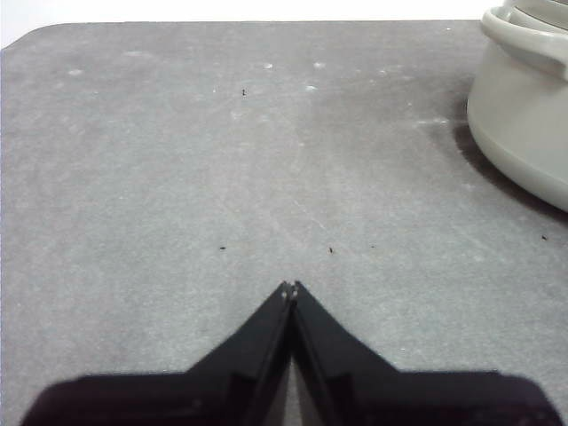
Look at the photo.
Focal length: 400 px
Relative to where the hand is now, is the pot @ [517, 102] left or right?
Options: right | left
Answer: right
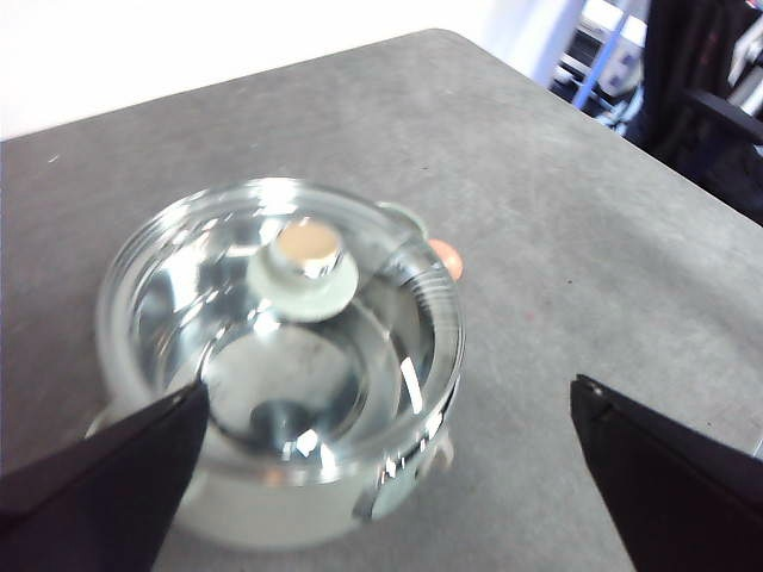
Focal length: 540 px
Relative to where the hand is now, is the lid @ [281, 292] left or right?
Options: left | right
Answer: left
